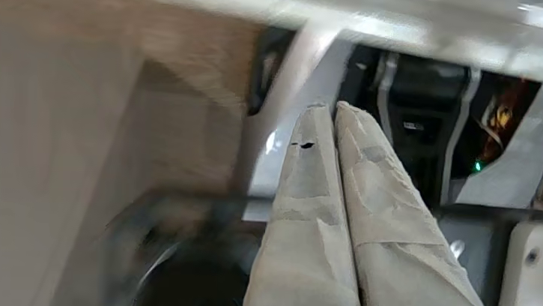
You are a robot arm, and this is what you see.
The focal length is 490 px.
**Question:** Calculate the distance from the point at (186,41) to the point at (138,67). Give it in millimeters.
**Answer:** 110 mm

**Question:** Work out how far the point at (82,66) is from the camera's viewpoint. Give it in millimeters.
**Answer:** 916 mm

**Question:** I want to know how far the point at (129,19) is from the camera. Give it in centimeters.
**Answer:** 94.5 cm

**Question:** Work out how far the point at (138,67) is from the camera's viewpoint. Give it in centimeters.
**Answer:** 99.4 cm

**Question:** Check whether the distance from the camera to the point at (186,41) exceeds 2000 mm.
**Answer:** no

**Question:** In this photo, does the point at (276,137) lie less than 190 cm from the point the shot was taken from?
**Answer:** yes

